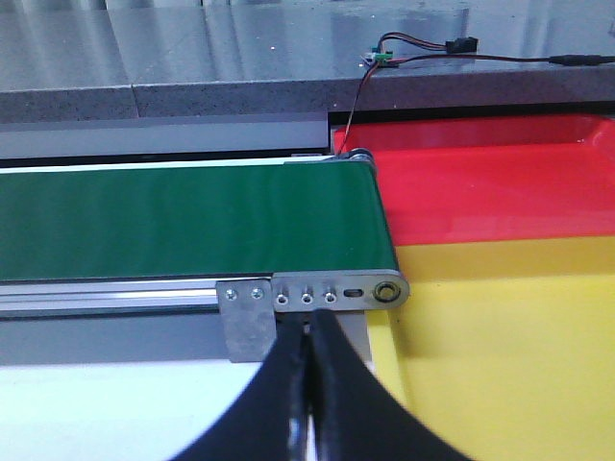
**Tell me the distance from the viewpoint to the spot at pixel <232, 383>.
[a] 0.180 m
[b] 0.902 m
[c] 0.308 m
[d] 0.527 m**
c

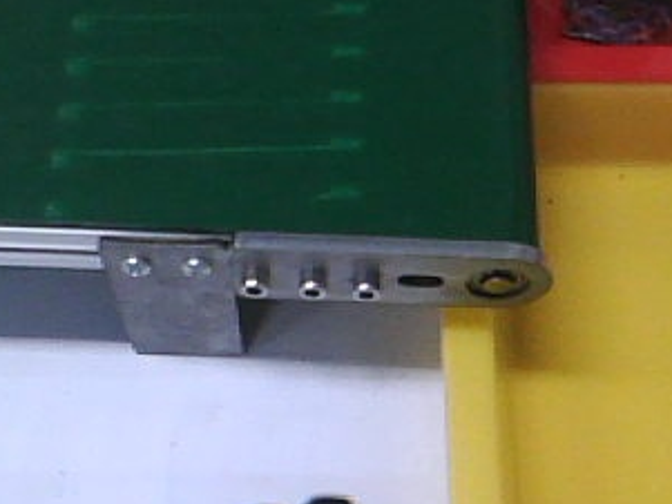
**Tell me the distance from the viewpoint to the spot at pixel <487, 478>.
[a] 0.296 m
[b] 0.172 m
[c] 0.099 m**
a

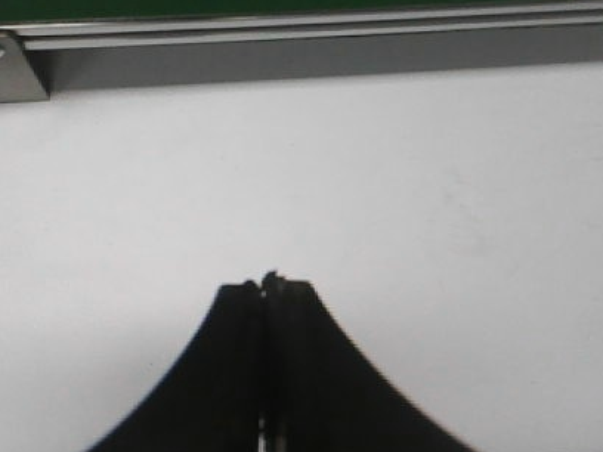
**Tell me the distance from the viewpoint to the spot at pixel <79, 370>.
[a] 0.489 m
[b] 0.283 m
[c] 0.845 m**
b

